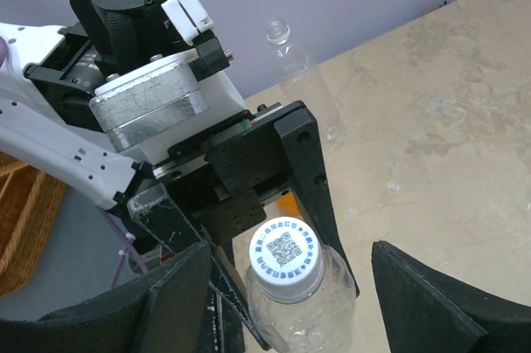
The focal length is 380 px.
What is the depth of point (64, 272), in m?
0.654
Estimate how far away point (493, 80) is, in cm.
56.3
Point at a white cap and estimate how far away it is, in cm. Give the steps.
Pixel: (286, 260)
Edge pixels: (276, 218), (297, 302)
Span in pixels = sqrt((297 - 276)^2 + (302 - 218)^2) = 87 px
Real span ≈ 3.7 cm
Distance from the camera = focal length * real span / span in pixels = 380 * 3.7 / 87 = 16.2 cm
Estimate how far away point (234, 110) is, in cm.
20.9
